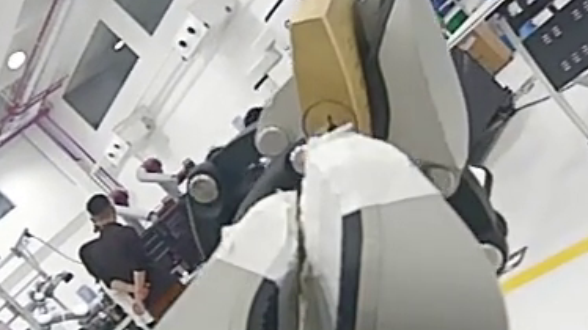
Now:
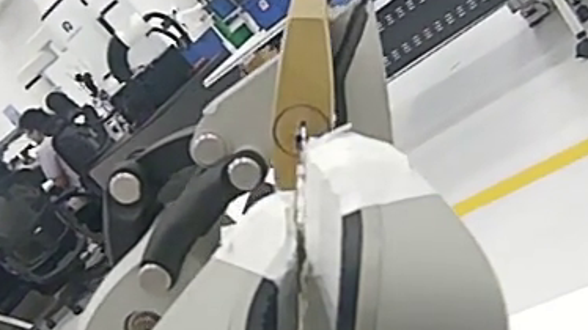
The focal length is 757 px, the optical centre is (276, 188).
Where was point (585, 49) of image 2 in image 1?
out of view
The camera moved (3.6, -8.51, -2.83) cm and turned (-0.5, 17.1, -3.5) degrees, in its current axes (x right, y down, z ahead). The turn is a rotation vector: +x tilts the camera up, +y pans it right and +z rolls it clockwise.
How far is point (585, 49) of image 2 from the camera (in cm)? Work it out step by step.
In image 1: out of view, so can't triangulate
Depth by eye ~ 271.2 cm
